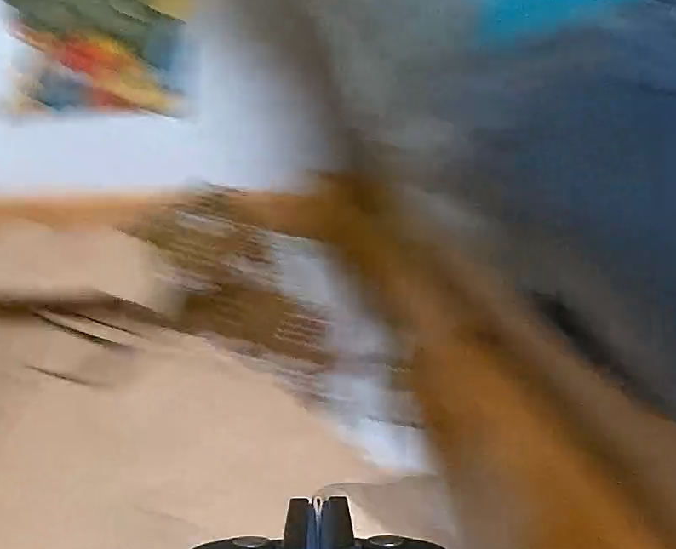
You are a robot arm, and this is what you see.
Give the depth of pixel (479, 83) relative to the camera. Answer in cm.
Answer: 31.0
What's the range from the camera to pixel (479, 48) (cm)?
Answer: 30.9
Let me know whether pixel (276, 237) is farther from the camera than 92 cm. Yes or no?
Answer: No
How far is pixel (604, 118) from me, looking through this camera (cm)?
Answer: 24.2
